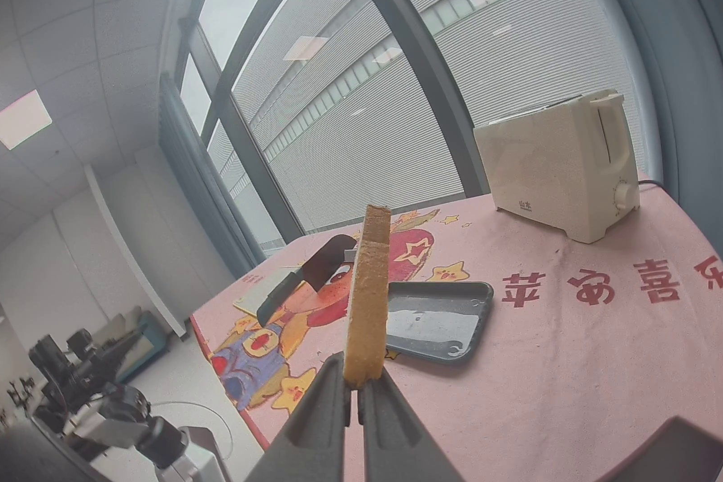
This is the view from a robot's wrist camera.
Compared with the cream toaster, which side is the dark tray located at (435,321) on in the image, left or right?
Left.
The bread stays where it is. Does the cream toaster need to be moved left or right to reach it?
Left.
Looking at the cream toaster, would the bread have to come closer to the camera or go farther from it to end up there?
Farther.
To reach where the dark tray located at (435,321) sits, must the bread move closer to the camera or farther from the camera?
Farther.
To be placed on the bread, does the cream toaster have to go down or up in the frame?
Down.
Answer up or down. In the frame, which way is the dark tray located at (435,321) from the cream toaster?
Down.
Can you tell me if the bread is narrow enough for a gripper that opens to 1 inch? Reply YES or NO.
YES.
